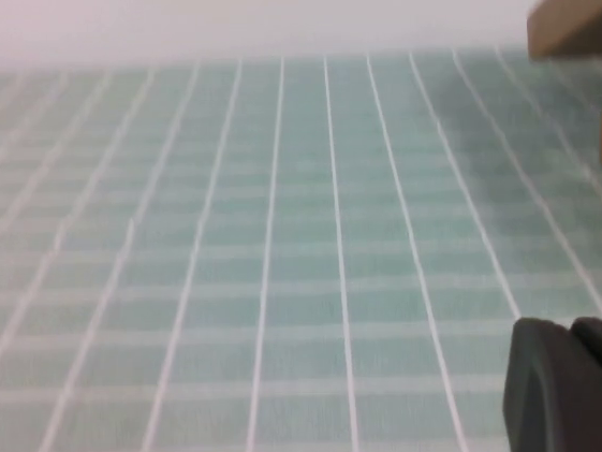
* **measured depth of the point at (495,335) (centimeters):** 34
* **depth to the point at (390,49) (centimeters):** 74
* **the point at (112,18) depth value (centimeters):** 73
